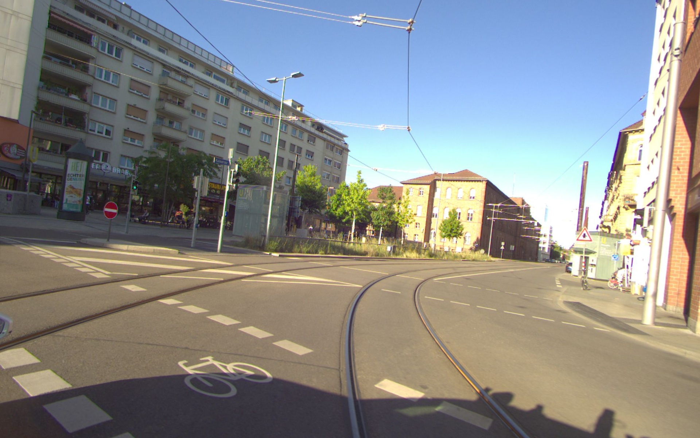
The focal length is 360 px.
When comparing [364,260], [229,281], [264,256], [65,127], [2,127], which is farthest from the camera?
[65,127]

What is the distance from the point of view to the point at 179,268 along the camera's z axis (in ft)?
34.1

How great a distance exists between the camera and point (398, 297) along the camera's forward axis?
985 cm

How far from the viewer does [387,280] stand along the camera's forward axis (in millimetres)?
13733

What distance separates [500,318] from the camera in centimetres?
870

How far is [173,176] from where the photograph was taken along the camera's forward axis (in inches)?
1226

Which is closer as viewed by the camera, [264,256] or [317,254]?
[264,256]

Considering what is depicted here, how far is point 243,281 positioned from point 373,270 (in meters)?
8.66

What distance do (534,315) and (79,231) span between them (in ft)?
79.4

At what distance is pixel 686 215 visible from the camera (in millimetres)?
12989

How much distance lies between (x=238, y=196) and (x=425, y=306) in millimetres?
25317

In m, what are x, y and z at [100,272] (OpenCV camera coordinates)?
(-5.78, 0.96, 8.30)

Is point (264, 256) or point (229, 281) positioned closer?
point (229, 281)

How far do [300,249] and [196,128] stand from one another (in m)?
35.2

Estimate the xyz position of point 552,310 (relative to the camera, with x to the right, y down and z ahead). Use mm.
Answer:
(6323, 2471, 11307)

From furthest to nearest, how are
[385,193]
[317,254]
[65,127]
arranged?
[385,193] → [65,127] → [317,254]

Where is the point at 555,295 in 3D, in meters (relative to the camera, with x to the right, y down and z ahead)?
(9.00, 2.85, 15.91)

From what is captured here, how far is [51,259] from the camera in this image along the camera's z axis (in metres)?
9.18

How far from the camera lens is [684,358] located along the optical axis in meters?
7.04

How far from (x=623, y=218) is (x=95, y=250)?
45.4m

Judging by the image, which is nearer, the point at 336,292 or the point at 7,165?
the point at 336,292

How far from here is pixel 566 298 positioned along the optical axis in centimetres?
1441

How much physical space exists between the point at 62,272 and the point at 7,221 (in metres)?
19.9
